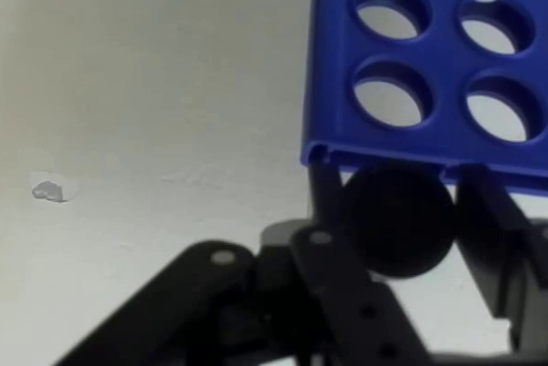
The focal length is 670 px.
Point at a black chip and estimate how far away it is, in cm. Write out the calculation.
Location: (398, 229)
Edges: (391, 162), (409, 277)
Apparent span = sqrt((409 - 391)^2 + (277 - 162)^2) = 116 px
Physical span ≈ 2.9 cm
Depth = focal length * physical span / apparent span = 670 * 2.9 / 116 = 16.8 cm
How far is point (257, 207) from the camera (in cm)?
30.8
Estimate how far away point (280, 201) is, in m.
0.313
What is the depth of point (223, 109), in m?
0.325
